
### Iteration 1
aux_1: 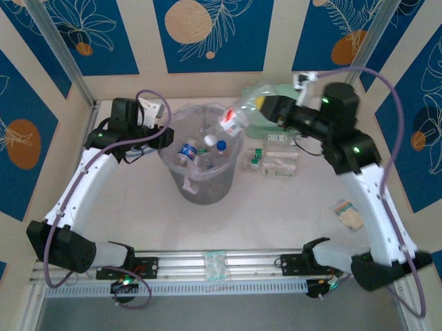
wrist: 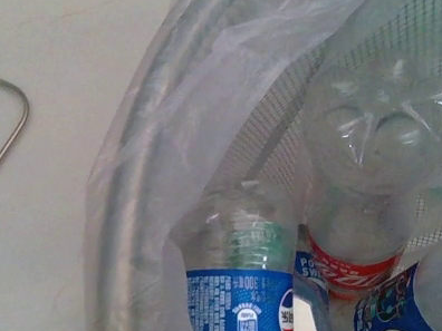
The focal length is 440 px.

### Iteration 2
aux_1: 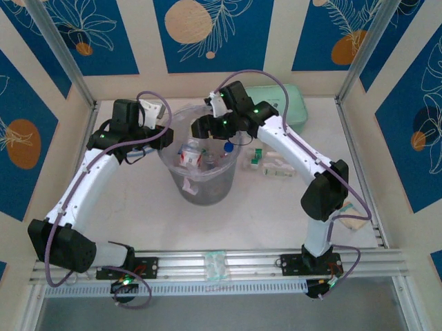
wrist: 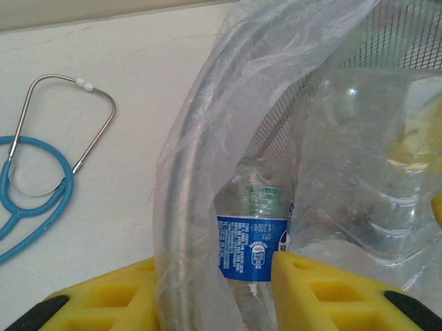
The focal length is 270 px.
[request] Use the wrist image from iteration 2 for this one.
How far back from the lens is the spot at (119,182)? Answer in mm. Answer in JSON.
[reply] {"value_mm": 346}
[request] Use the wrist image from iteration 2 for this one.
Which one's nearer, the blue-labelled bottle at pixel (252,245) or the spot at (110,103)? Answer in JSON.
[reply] {"value": "blue-labelled bottle at pixel (252,245)"}
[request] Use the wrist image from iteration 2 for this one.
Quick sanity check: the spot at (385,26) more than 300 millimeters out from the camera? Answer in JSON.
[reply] {"value": false}
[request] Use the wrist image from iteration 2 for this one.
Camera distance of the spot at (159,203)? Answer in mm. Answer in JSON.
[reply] {"value_mm": 72}
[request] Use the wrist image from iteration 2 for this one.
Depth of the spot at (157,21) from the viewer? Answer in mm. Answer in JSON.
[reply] {"value_mm": 454}
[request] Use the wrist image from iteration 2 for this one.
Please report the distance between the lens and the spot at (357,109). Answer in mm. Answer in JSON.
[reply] {"value_mm": 208}
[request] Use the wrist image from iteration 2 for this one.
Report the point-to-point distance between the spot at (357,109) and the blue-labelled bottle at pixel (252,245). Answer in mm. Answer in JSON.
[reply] {"value_mm": 131}
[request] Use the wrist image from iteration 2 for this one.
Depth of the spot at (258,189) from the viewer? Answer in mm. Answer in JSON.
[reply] {"value_mm": 220}
